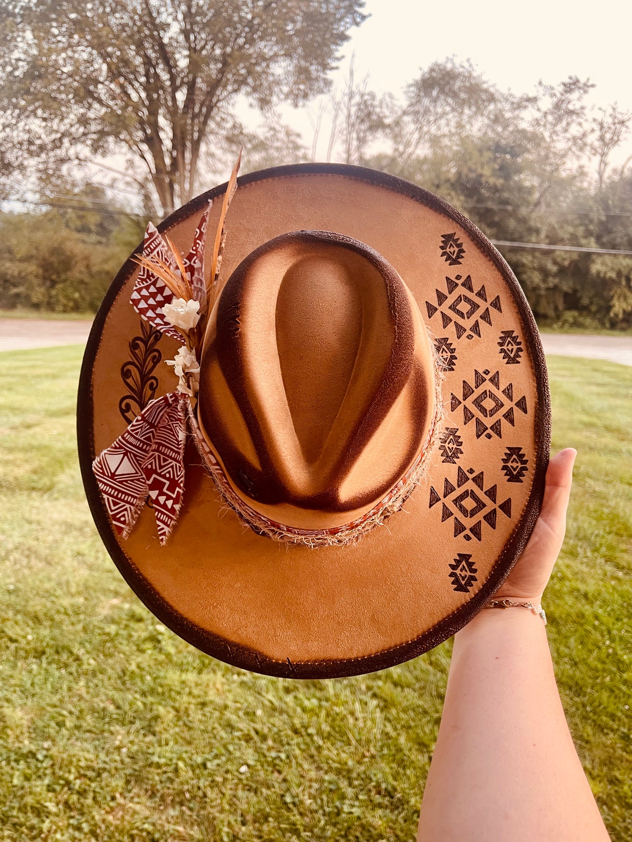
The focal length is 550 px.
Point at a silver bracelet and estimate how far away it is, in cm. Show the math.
Position in the image: (518, 605)
Edges: (489, 601), (545, 614)
Size in the image = sqrt((545 - 489)^2 + (614 - 601)^2) = 57 px
Actual size: about 5.5 cm
Distance = focal length * actual size / size in the image = 550 * 5.5 / 57 = 53.1 cm
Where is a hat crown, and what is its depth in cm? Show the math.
Position in the image: (315, 378)
Edges: (312, 527), (318, 231)
Size in the image = sqrt((318 - 312)^2 + (527 - 231)^2) = 296 px
Actual size: about 19.0 cm
Distance = focal length * actual size / size in the image = 550 * 19.0 / 296 = 35.3 cm
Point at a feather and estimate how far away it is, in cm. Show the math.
Position in the image: (220, 231)
Edges: (208, 309), (240, 149)
Size in the image = sqrt((240 - 208)^2 + (309 - 149)^2) = 163 px
Actual size: about 11.9 cm
Distance = focal length * actual size / size in the image = 550 * 11.9 / 163 = 40.2 cm
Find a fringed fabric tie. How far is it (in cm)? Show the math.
Position in the image: (148, 466)
Edges: (124, 536), (171, 392)
Size in the image = sqrt((171 - 124)^2 + (536 - 392)^2) = 151 px
Actual size: about 11.6 cm
Distance = focal length * actual size / size in the image = 550 * 11.6 / 151 = 42.3 cm
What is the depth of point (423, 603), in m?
0.44
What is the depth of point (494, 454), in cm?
44.9
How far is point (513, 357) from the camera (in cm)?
44.8
